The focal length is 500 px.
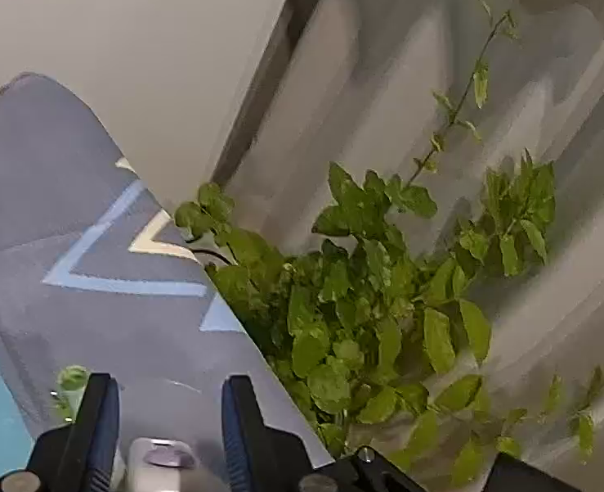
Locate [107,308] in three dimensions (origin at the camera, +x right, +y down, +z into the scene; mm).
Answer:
(-117, 38, 286)

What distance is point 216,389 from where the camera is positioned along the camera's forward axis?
0.931 ft

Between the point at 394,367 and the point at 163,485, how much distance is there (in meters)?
0.55

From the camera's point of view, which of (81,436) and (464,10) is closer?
(81,436)

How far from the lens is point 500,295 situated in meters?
0.62

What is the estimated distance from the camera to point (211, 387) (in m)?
0.28

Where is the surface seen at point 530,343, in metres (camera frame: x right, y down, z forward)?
(0.327, 0.128, 0.642)

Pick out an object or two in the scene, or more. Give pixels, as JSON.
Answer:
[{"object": "leafy green plant", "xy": [387, 303]}]

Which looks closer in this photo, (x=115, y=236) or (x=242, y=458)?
(x=242, y=458)

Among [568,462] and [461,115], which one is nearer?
[461,115]

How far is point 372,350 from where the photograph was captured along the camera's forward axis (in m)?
0.60

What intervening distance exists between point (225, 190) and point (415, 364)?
55.1 centimetres

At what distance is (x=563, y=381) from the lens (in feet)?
2.04

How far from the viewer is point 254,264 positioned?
0.64 m

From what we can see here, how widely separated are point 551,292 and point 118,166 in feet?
1.75

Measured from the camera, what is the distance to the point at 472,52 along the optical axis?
0.61 metres

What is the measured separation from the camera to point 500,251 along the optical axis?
1.871ft

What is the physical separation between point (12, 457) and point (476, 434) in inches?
21.69
